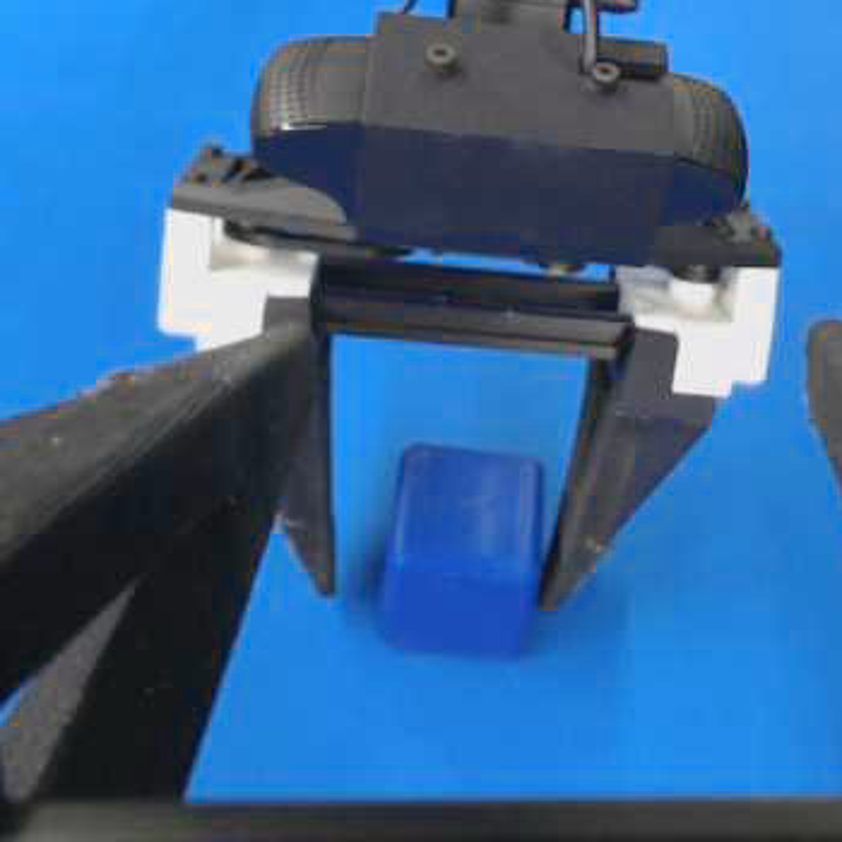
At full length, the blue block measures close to 2.1in.
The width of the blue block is 1.5in.
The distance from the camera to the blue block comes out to 15.5in.
